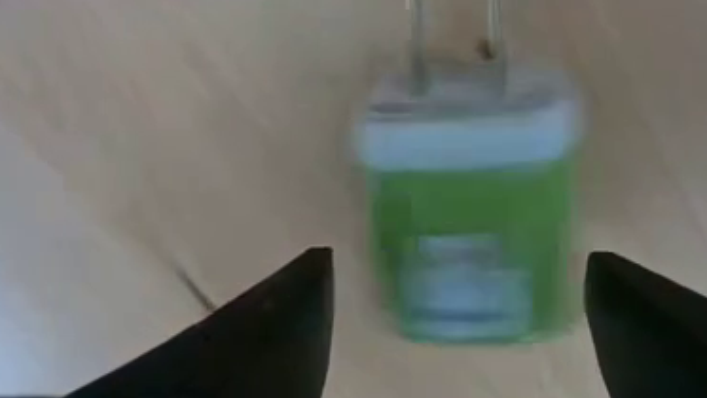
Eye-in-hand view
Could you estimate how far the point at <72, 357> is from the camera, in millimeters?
Looks like 164 mm.
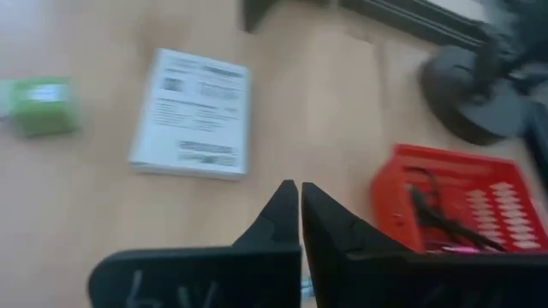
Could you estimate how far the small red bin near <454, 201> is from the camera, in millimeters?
Looks like 300 mm.
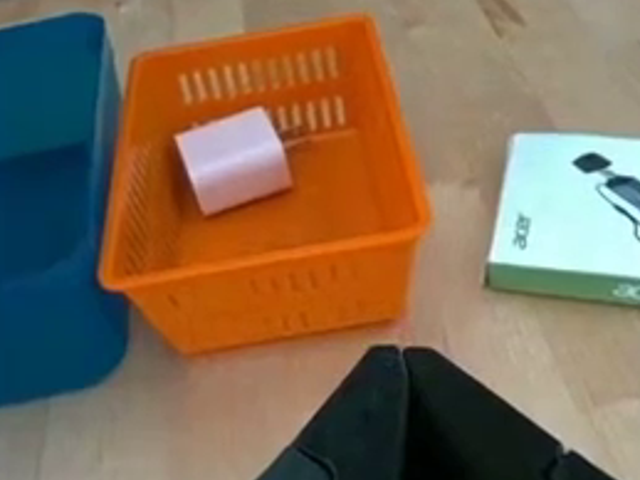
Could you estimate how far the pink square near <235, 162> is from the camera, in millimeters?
Looks like 352 mm.
